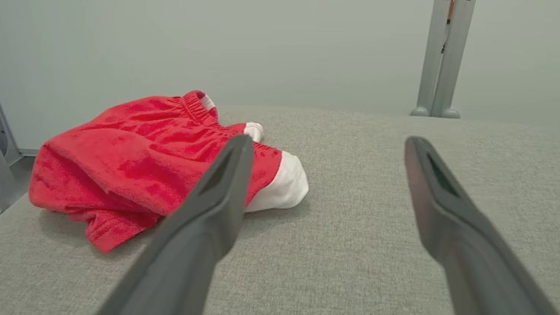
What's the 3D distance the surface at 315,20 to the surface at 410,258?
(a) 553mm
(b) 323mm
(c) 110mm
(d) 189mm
a
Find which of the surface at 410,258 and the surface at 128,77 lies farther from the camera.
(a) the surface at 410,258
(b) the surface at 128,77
b
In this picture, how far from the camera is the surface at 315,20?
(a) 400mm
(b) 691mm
b
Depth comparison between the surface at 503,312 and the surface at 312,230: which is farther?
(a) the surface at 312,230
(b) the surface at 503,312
a
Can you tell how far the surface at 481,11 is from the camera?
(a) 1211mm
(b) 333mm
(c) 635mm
c
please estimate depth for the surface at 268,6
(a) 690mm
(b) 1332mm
a
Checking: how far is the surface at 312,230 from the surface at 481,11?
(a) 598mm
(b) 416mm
a
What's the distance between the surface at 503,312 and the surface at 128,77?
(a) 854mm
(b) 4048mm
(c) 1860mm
a
